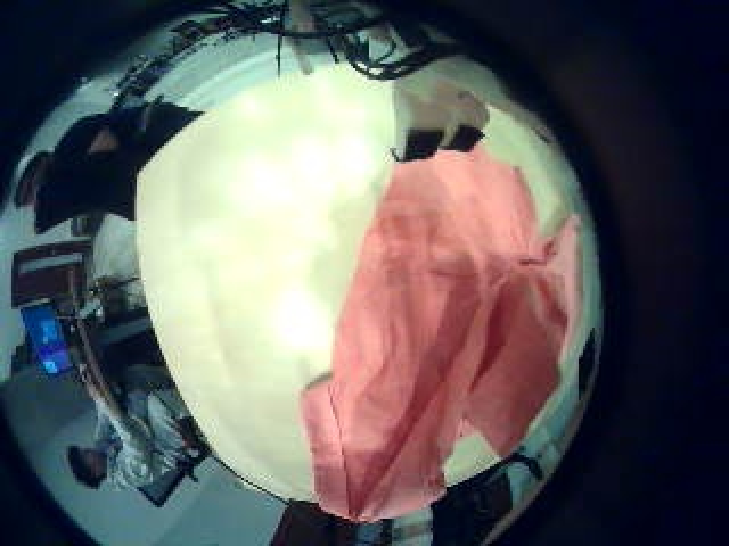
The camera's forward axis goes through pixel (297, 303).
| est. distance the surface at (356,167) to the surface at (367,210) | 42 mm |
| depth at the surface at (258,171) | 139 mm |
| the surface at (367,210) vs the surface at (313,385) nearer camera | the surface at (367,210) |
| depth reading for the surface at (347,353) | 140 mm |
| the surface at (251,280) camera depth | 163 mm |
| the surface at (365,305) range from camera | 127 mm |
